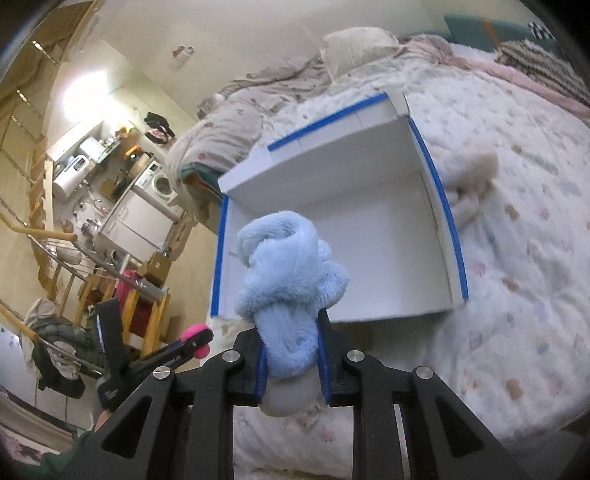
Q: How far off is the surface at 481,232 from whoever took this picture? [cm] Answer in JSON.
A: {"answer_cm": 25.1}
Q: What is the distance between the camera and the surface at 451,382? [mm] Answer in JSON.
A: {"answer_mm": 187}
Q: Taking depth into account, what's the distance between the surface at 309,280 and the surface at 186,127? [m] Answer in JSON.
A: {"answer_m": 4.084}
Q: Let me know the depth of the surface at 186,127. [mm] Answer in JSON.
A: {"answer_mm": 3060}
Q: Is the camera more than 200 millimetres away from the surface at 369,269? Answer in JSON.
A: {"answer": true}
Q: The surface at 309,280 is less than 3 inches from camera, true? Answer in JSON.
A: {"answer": false}
